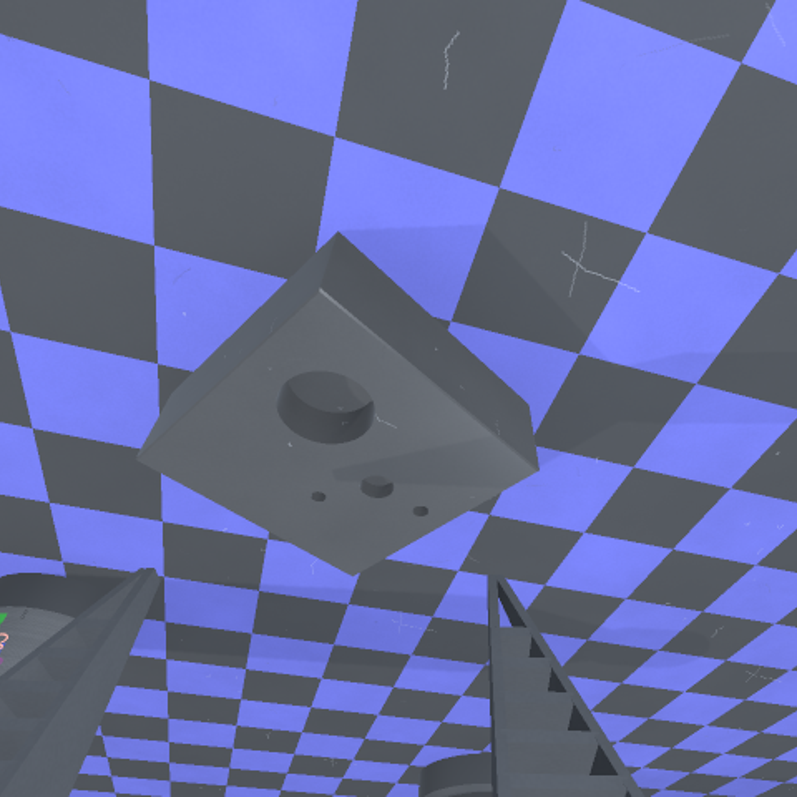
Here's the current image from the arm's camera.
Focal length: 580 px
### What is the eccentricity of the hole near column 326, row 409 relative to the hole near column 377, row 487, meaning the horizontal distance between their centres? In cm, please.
3.1

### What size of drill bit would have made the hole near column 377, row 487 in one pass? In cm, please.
1.0

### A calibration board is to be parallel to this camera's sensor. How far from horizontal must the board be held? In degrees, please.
41

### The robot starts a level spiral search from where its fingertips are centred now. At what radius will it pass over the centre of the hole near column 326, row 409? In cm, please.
2.4

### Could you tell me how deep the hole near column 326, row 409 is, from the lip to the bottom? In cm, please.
1.2

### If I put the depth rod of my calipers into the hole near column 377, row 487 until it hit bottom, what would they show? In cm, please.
0.5

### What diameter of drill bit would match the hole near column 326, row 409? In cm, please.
2.4

